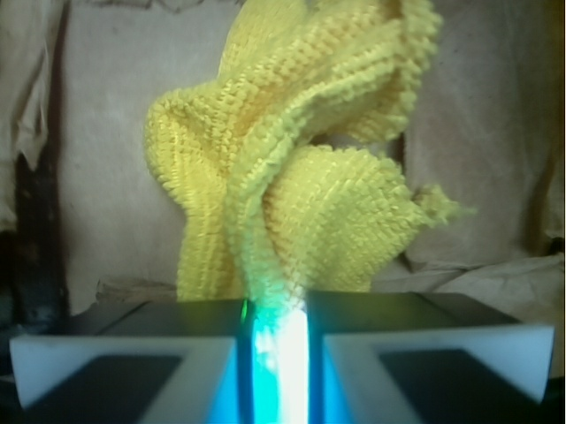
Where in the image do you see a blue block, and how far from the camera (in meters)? not visible
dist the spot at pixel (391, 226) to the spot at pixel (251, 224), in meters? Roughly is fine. 0.04 meters
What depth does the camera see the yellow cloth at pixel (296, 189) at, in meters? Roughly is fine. 0.07 meters
